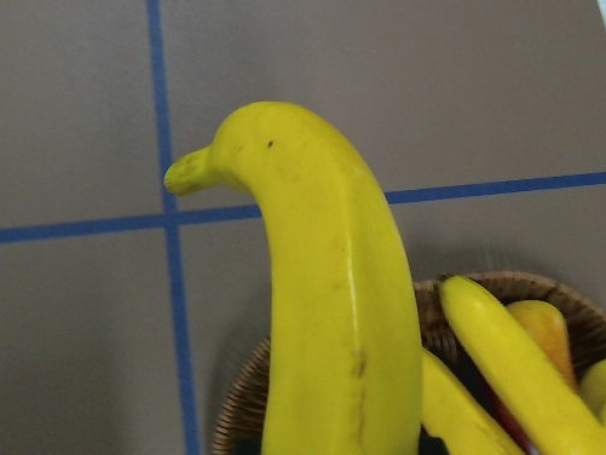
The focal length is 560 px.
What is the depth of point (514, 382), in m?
0.297
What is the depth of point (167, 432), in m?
0.376
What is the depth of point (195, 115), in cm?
43.7
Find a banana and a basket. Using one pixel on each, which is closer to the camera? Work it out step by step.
Banana: pixel (519, 370), depth ≈ 29.9 cm
Basket: pixel (596, 339), depth ≈ 36.5 cm
Comparison: 29.9 < 36.5
Closer: banana
